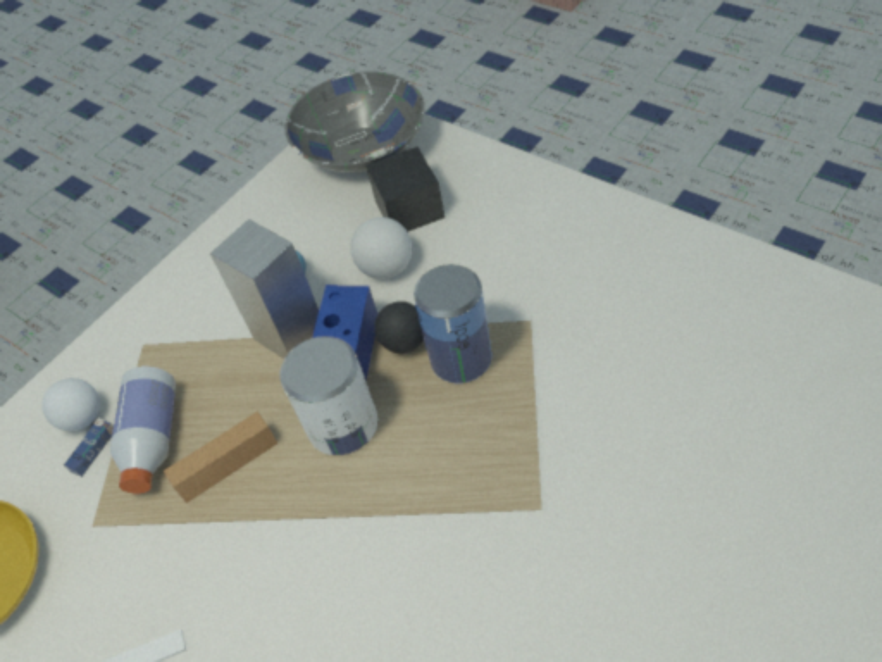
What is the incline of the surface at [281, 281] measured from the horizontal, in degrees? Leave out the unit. 90
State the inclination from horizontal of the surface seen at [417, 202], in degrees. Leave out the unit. 90
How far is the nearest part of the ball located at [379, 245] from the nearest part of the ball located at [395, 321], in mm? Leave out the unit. 52
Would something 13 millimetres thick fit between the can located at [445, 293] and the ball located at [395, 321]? no
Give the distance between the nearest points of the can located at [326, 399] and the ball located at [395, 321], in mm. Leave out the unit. 52
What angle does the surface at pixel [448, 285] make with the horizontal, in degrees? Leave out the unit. 0
